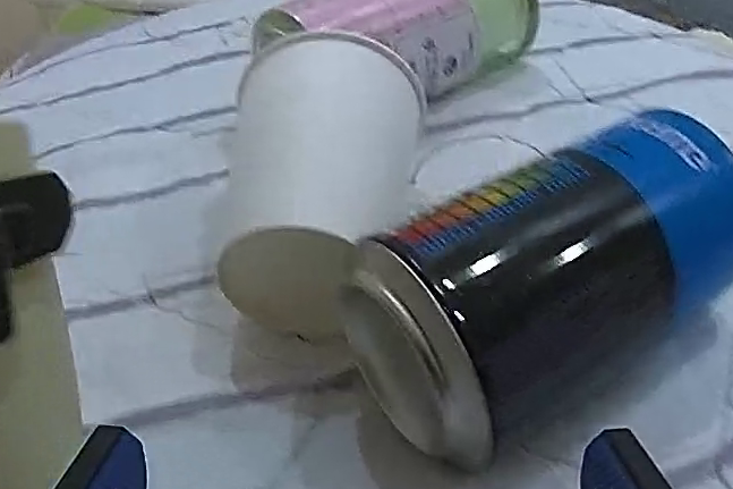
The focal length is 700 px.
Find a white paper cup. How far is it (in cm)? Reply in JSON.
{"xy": [331, 107], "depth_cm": 21.8}
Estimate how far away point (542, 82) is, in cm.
33.1
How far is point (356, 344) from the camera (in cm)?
18.0
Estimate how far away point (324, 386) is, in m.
0.202
